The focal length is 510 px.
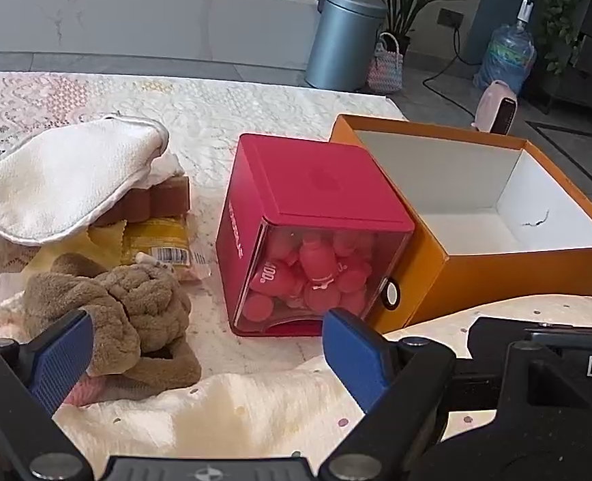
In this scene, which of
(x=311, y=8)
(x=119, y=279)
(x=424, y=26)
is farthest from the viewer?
(x=424, y=26)

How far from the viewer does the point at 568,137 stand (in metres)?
2.469

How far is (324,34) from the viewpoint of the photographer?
1839 millimetres

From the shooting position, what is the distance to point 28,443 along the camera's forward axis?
62mm

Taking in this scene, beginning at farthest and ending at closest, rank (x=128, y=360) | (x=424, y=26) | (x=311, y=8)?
(x=424, y=26)
(x=311, y=8)
(x=128, y=360)

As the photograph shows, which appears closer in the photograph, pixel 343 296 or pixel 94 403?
pixel 94 403

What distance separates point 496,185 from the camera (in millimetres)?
640

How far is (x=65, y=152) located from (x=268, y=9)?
1.661 m

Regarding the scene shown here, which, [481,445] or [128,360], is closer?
[481,445]

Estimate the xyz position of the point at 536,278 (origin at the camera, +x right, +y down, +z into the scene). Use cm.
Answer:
(21.5, 3.7, 41.7)

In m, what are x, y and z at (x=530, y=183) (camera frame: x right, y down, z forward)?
(0.307, -0.066, 0.608)

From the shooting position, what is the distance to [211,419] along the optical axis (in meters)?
0.260

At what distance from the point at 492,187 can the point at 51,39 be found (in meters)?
1.611

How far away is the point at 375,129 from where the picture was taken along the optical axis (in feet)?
1.683

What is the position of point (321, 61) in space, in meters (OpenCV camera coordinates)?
(0.113, -0.687, 1.896)

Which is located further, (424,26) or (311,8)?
(424,26)

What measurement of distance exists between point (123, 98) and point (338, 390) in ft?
1.715

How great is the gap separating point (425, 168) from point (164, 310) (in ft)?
1.190

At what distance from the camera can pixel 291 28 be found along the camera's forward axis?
1.900 m

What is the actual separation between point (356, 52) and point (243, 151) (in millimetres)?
1606

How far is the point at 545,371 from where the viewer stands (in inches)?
3.60

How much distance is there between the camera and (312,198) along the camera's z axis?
0.358m
